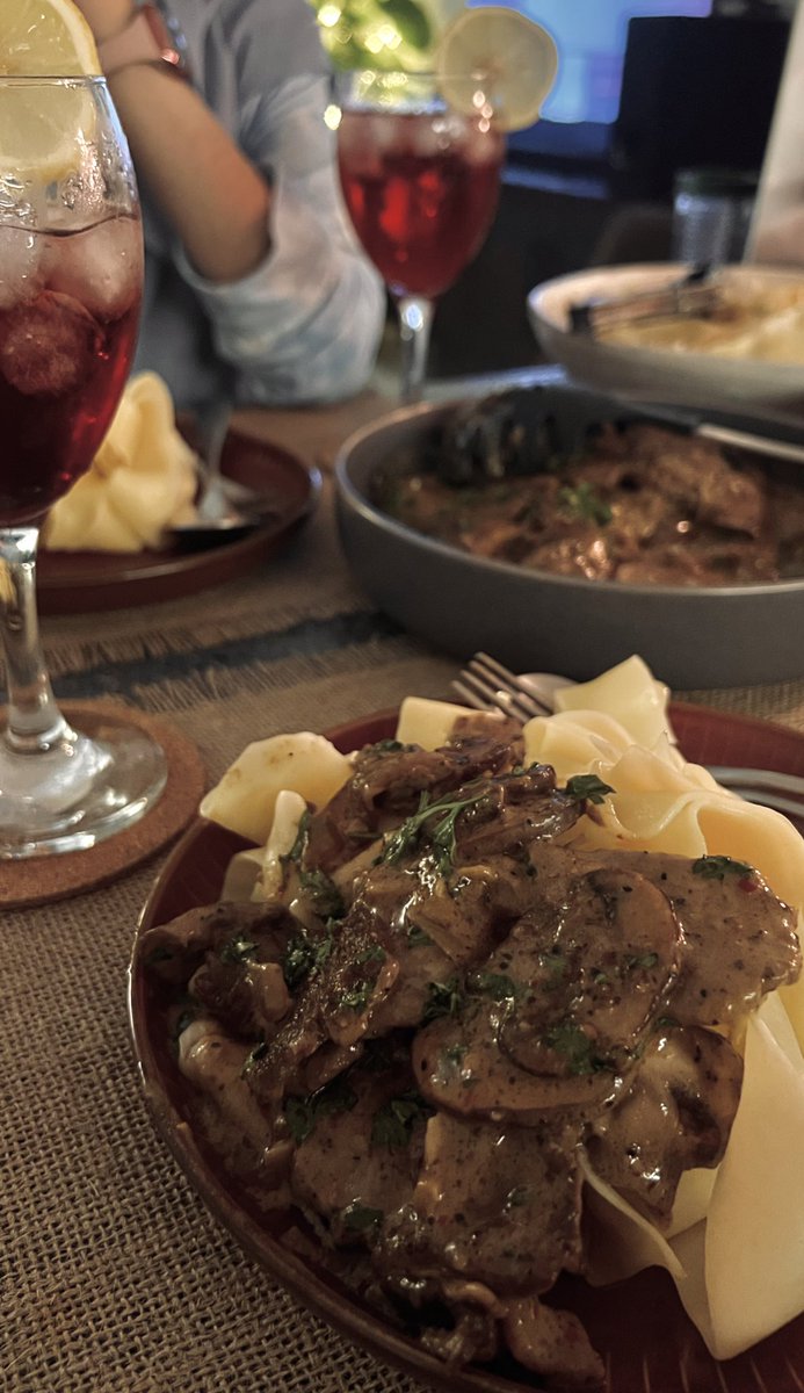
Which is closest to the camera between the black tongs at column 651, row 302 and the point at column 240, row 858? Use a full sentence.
In this photo, of the black tongs at column 651, row 302 and the point at column 240, row 858, the one closer to the camera is the point at column 240, row 858.

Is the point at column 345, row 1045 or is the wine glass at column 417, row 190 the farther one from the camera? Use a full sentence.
Comparing the wine glass at column 417, row 190 and the point at column 345, row 1045, the more distant object is the wine glass at column 417, row 190.

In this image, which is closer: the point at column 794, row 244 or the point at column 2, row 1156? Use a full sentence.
Depth-wise, of the point at column 794, row 244 and the point at column 2, row 1156, the nearer is the point at column 2, row 1156.

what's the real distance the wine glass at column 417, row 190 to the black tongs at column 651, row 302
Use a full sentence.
The distance from the wine glass at column 417, row 190 to the black tongs at column 651, row 302 is 20.4cm.

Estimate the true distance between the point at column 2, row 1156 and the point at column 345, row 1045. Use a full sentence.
From the point at column 2, row 1156 to the point at column 345, row 1045 it is 12.2cm.

